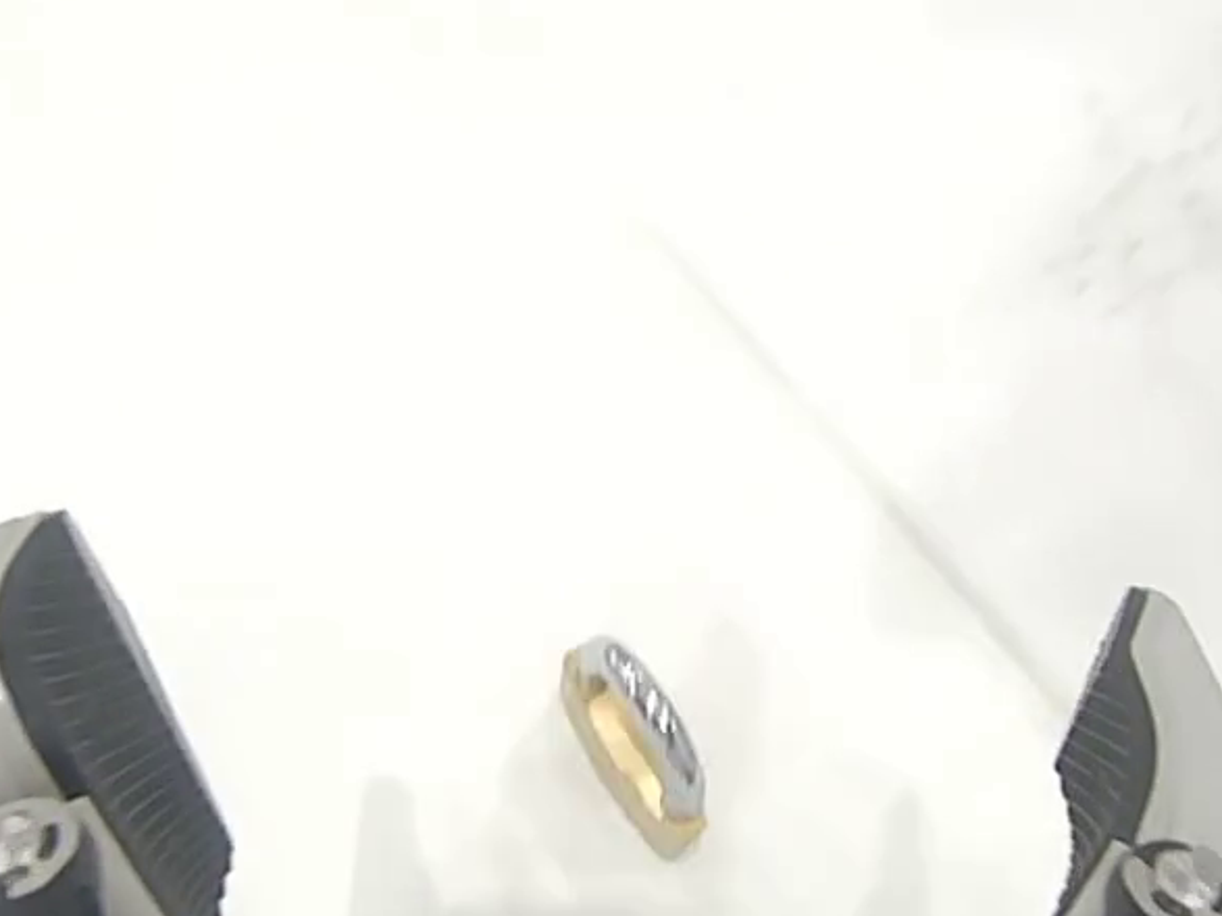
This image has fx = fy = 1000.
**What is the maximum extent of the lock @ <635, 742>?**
2.0 in.

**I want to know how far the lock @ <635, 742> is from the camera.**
8.3 in.

